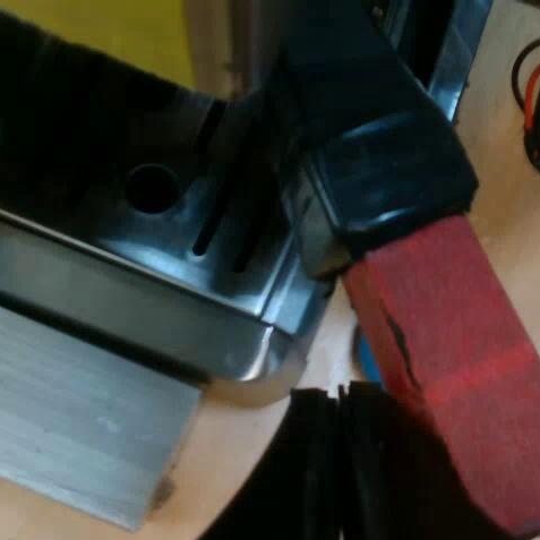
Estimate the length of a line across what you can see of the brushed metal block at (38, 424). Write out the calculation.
Real size ≈ 5.0 cm
Endpoints: (15, 482), (74, 338)
Apparent size = √((74 - 15)² + (482 - 338)²) = 156 px
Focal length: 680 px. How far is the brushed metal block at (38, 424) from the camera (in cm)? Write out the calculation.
Depth = focal length · real size / apparent size = 680 · 5.0 / 156 = 21.8 cm
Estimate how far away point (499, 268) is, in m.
0.325
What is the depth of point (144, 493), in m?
0.229
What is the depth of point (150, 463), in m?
0.232
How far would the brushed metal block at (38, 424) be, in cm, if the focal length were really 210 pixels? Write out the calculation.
Depth = focal length · real size / apparent size = 210 · 5.0 / 156 = 6.7 cm
